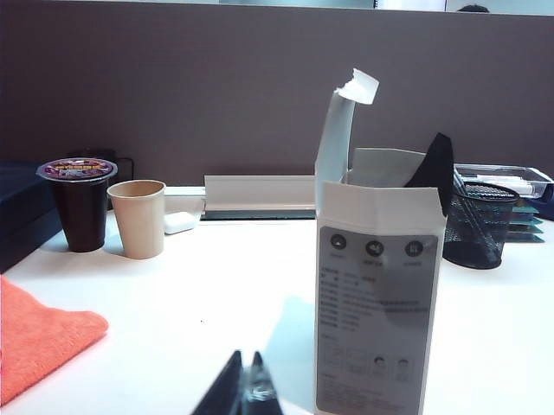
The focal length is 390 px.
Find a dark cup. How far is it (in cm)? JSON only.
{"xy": [79, 203], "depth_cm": 51.7}
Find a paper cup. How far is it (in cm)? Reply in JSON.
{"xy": [137, 219], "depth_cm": 51.4}
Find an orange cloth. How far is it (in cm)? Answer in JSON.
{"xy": [39, 341], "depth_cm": 36.0}
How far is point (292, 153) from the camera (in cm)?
76.8
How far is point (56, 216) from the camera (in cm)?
60.5
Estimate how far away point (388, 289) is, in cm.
25.4
